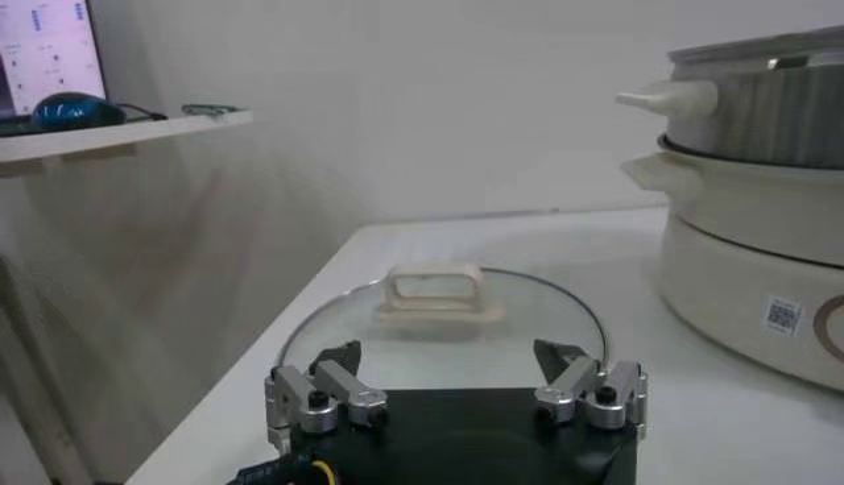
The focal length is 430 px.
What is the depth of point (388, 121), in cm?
69.0
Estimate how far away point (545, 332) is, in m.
0.380
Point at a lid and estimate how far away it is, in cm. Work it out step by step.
Location: (467, 338)
Edge pixels: (300, 326), (600, 326)
Span in the image = 600 - 300 = 300 px
True span: about 28.7 cm
Distance = focal length * true span / span in the image = 430 * 28.7 / 300 = 41.1 cm
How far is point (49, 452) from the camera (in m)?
1.020
